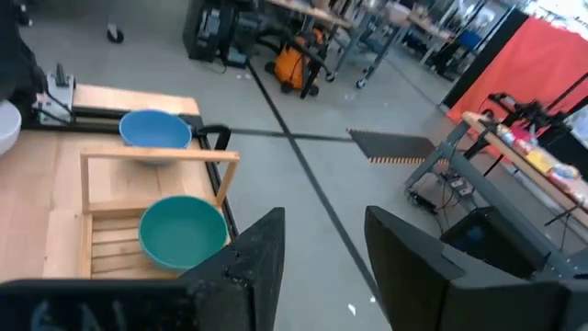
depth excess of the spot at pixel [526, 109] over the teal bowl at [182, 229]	1.7 metres
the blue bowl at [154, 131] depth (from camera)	0.7 metres
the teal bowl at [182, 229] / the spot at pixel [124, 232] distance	0.1 metres
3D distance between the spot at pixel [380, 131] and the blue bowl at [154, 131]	3.0 metres
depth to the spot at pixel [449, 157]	2.4 metres
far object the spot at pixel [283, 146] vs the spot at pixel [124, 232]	the spot at pixel [283, 146]
